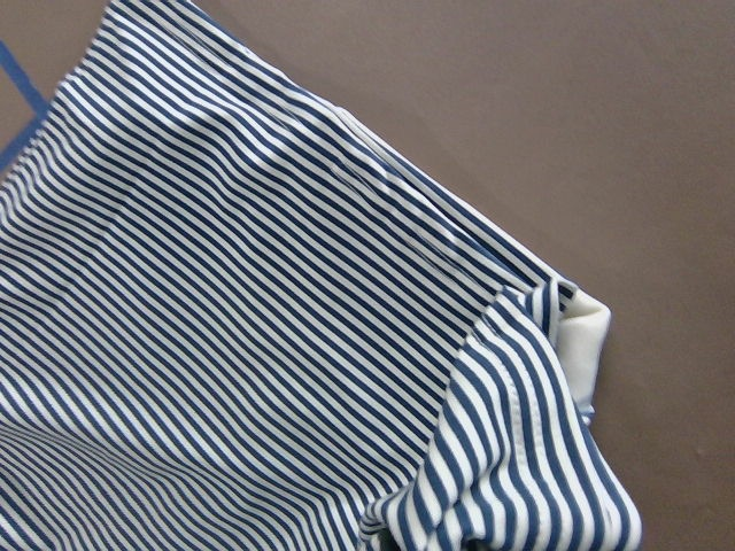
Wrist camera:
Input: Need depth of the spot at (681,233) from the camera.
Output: 23.5 cm
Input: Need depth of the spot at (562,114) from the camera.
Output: 24.5 cm
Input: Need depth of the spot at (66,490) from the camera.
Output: 29.5 cm
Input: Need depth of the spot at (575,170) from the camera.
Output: 24.3 cm
